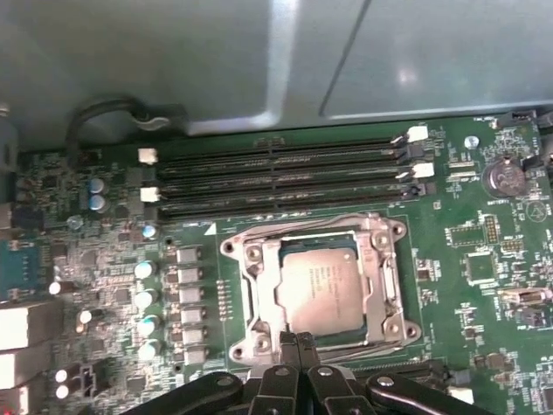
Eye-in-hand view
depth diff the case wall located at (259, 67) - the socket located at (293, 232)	-4.7 centimetres
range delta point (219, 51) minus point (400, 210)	-6.8 centimetres
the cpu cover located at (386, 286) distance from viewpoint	18.3 centimetres
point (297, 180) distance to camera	19.3 centimetres
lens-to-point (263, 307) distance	17.8 centimetres
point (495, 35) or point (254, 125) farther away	Point (254, 125)
